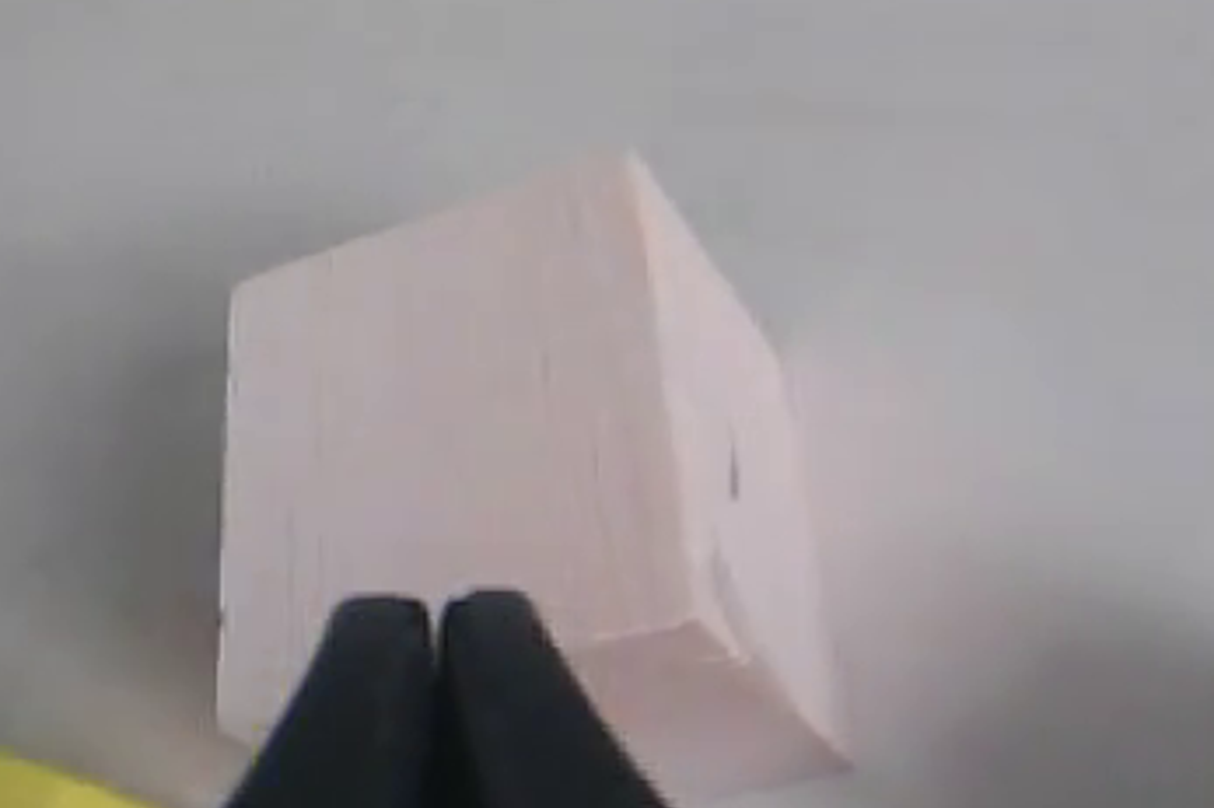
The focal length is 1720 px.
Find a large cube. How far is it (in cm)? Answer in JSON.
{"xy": [516, 390], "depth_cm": 27.3}
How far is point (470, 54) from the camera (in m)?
0.425
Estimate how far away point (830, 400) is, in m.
0.334
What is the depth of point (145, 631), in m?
0.390
